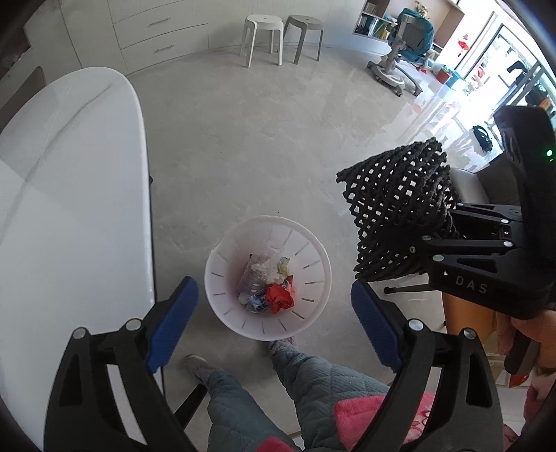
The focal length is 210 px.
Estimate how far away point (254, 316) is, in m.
0.521
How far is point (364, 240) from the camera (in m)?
0.172
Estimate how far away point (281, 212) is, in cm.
104.0
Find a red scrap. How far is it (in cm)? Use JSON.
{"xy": [277, 295], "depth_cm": 54.2}
